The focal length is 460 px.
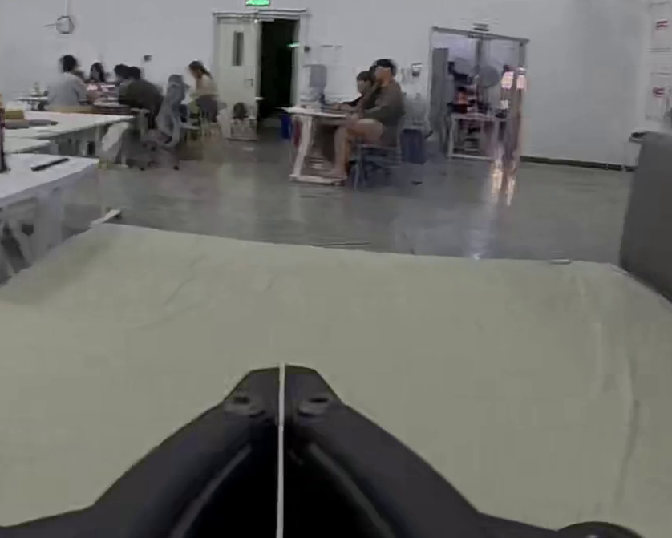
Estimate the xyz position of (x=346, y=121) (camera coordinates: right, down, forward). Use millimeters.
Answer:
(115, -1437, 4319)

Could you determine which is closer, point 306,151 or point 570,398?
point 570,398

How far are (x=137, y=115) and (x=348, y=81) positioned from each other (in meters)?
3.615

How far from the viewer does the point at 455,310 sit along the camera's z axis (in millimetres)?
1209

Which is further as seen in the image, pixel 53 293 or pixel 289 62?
pixel 289 62

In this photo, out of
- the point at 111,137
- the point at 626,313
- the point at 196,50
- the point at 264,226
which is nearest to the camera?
the point at 626,313

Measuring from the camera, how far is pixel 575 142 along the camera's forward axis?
284.90 inches

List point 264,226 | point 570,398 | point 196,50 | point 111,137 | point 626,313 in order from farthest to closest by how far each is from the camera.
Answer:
1. point 196,50
2. point 111,137
3. point 264,226
4. point 626,313
5. point 570,398

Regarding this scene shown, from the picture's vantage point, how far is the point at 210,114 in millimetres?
5140

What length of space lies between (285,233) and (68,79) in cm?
309.3

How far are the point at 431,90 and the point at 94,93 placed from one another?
5.040m

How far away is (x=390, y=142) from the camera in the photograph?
14.389 feet

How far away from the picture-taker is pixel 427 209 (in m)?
4.072

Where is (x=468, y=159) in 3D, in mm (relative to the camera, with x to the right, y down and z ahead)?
(2204, -1720, 7172)

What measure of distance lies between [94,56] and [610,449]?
26.443 ft

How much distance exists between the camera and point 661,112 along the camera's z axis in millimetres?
6316

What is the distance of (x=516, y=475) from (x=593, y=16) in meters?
8.421

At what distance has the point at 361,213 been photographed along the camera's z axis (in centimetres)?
380.8

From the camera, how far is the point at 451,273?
1.457m

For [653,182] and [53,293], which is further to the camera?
[653,182]

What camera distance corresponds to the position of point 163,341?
932 millimetres

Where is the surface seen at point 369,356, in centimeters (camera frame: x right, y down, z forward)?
(7.3, 18.9, 98.4)

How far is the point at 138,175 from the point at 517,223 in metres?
3.744
